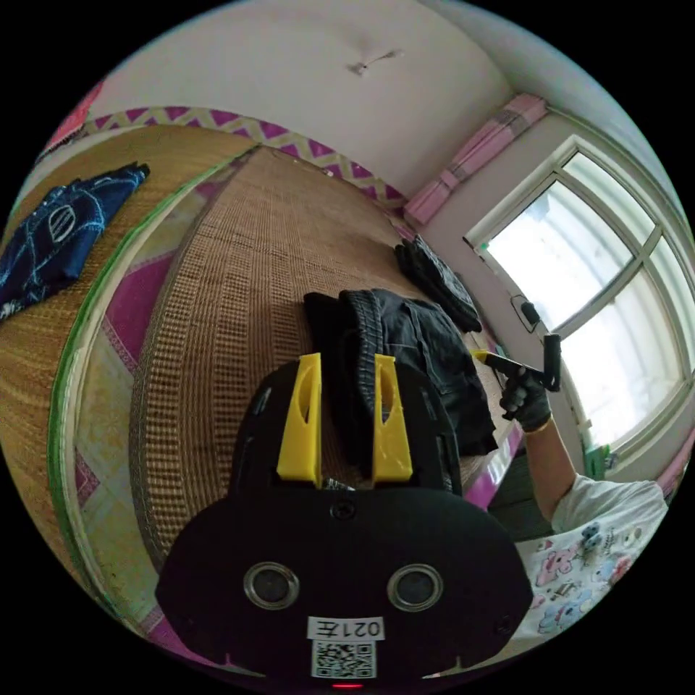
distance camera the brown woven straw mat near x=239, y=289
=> ~0.250 meters.
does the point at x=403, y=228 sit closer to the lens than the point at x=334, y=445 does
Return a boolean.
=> False
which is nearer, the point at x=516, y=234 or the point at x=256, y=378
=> The point at x=256, y=378.
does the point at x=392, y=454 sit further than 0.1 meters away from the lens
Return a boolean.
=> False
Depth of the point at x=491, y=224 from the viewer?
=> ~1.325 meters.
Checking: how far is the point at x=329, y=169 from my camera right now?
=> ~1.339 meters.
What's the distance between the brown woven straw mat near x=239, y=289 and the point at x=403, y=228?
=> ~1.591 meters.
